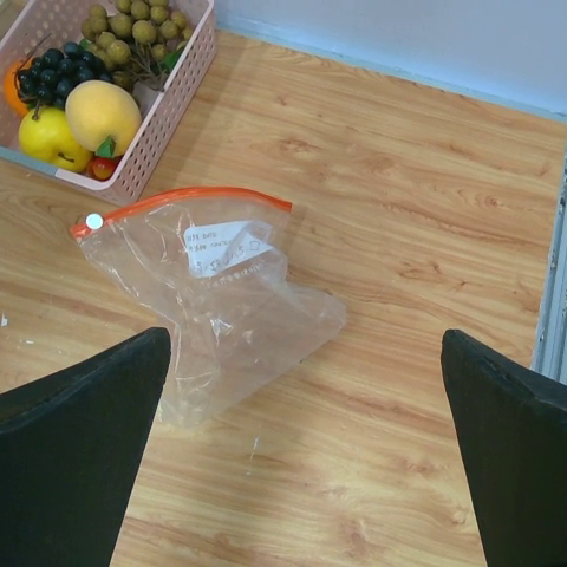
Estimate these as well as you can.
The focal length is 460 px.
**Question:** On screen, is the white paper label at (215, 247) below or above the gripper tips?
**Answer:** above

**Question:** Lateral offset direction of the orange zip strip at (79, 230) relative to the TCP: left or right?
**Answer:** left

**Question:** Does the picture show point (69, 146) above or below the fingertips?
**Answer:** above

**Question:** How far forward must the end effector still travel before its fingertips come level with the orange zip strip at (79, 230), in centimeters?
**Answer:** 25.8 cm

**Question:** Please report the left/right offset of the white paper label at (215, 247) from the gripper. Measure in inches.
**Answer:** 4.1 in to the left

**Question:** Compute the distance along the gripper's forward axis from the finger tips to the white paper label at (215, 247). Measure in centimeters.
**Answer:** 24.7 cm

